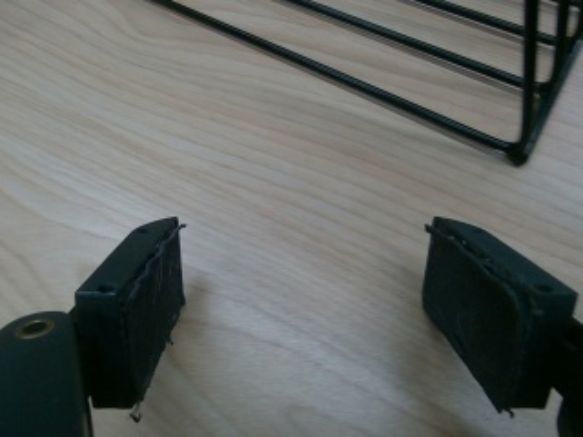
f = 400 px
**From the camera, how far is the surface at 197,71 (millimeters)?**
151 mm

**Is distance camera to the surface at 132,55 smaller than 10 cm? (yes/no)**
no

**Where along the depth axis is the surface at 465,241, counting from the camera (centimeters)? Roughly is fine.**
8 cm

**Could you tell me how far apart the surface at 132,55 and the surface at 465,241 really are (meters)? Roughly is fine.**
0.14 m

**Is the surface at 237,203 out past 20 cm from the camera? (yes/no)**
no

